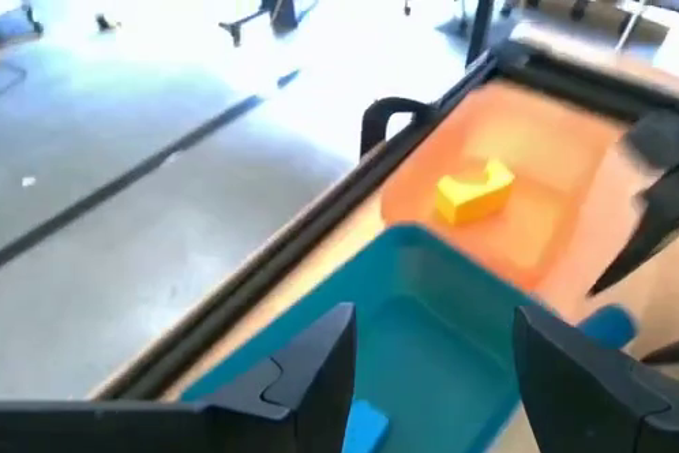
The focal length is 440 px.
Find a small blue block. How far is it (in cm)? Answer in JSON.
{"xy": [610, 326], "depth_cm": 29.7}
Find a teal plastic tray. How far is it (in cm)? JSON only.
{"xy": [436, 380], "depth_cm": 29.3}
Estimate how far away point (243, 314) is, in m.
0.315
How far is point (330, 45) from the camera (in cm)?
240.1
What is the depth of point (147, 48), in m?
2.267
